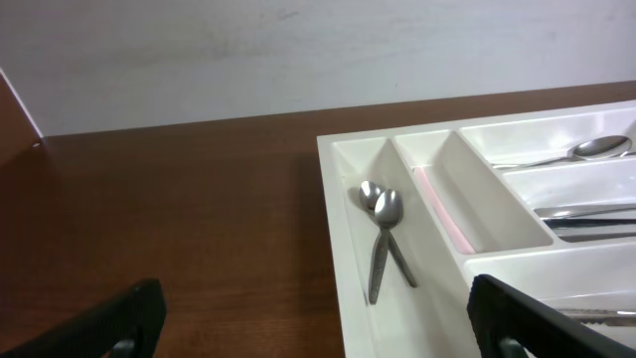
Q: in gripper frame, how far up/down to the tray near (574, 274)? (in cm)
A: The up/down move of the end effector in its own frame that lines it up with the tray near (574, 274) is 10.3 cm down.
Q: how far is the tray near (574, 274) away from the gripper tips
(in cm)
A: The tray near (574, 274) is located 25.4 cm from the end effector's fingertips.
